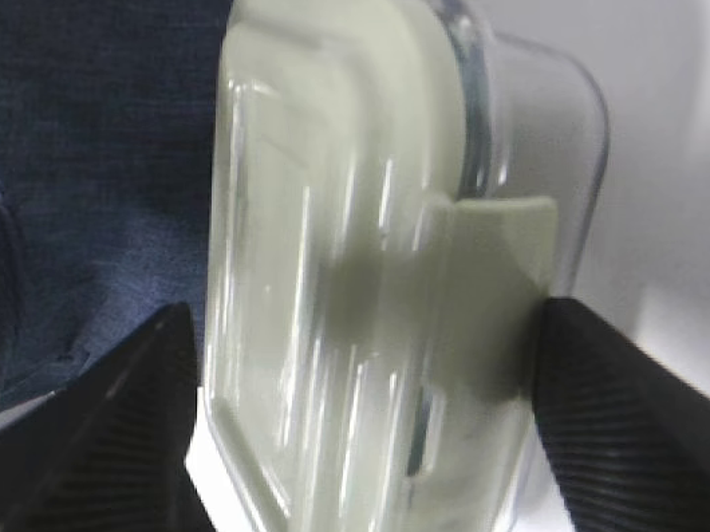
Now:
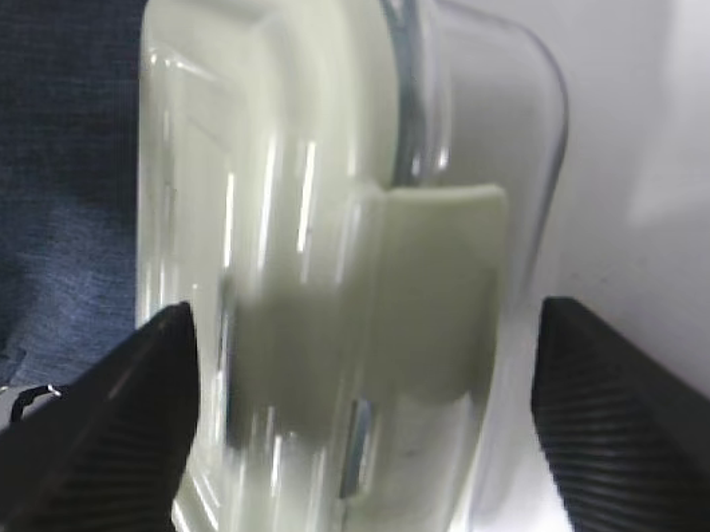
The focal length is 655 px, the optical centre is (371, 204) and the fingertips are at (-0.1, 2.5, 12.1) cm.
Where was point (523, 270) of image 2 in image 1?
[568, 274]
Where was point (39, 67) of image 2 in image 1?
[120, 90]
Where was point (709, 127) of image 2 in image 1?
out of view
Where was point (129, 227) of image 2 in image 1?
[196, 235]
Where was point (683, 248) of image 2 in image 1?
out of view
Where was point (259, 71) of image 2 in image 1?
[336, 100]
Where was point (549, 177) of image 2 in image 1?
[592, 189]
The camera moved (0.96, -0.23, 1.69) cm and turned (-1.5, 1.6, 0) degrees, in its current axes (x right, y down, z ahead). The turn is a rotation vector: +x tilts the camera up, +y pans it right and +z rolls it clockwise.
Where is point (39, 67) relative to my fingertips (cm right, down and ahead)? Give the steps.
Same point in image 1: (120, 90)
Lens distortion: small
Without the rotation = (120, 90) rotated by (1.5, -1.6, 0) degrees = (97, 71)
Disparity in x = 97 - 39 = 58 px
Pixels from centre = 97 - 371 = -274 px
Depth = (focal length * move right - pixels from centre * move ahead) / disparity = (655 * 0.96 - (-274) * 1.69) / 58 = (628.8 - (-463.06)) / 58 = 1091.86 / 58 = 18.8 cm
Right of the camera = (x - centre x) * depth / focal length = (39 - 371) * 18.8 / 655 = -9.5 cm
Down from the camera = (y - centre y) * depth / focal length = (67 - 204) * 18.8 / 655 = -3.9 cm
Offset = (right, down, depth) - fingertips = (-9.5, -3.9, 18.8) - (-0.1, 2.5, 12.1) = (-9.4, -6.4, 6.7) cm
Between the fingers? no
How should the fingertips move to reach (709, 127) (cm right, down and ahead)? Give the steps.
Same point in image 1: out of view, so can't triangulate
Depth ≈ 11.0 cm
Right of the camera = (x - centre x) * depth / focal length = (709 - 371) * 11.0 / 655 = 5.7 cm
Down from the camera = (y - centre y) * depth / focal length = (127 - 204) * 11.0 / 655 = -1.3 cm
Offset = (right, down, depth) - fingertips = (5.7, -1.3, 11.0) - (-0.1, 2.5, 12.1) = (5.8, -3.8, -1.1) cm
Between the fingers? no
